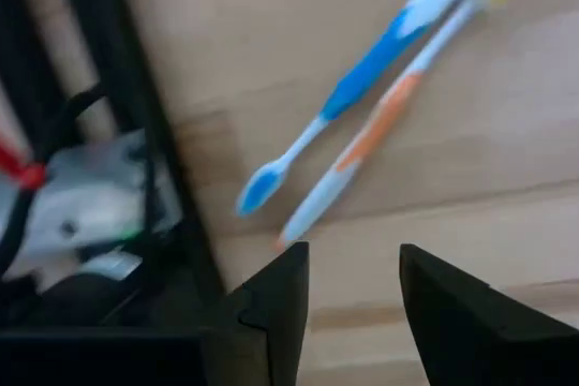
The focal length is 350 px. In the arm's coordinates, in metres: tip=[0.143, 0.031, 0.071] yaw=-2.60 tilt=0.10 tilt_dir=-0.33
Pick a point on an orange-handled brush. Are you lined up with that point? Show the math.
Orange-handled brush: pixel (379, 123)
Spot straight below the gripper: (351, 192)
Error right in the image ~ 0.014 m
Error up in the image ~ 0.036 m
Image right, in the arm's axes = (cos(yaw), sin(yaw)) = (cos(-2.60), sin(-2.60)) = (-0.857, -0.516)
Image up, in the arm's axes = (-sin(yaw), cos(yaw)) = (0.516, -0.857)
Move = error right * image right + error up * image up = 0.014 * (-0.857, -0.516) + 0.036 * (0.516, -0.857) = (0.007, -0.038) m
New position = tip + move = (0.143, 0.031) + (0.007, -0.038) = (0.150, -0.007) m
Length of the move = sqrt(0.007**2 + (-0.038)**2) = 0.039 m
Lined up (within 0.02 m)? 0.039 >= 0.02, so no
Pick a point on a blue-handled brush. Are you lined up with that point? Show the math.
Blue-handled brush: pixel (352, 79)
Spot straight below the gripper: (351, 192)
Error right in the image ~ 0.000 m
Error up in the image ~ 0.056 m
Image right, in the arm's axes = (cos(yaw), sin(yaw)) = (cos(-2.60), sin(-2.60)) = (-0.857, -0.516)
Image up, in the arm's axes = (-sin(yaw), cos(yaw)) = (0.516, -0.857)
Move = error right * image right + error up * image up = 0.000 * (-0.857, -0.516) + 0.056 * (0.516, -0.857) = (0.029, -0.048) m
New position = tip + move = (0.143, 0.031) + (0.029, -0.048) = (0.172, -0.017) m
Length of the move = sqrt(0.029**2 + (-0.048)**2) = 0.056 m
Lined up (within 0.02 m)? 0.056 >= 0.02, so no
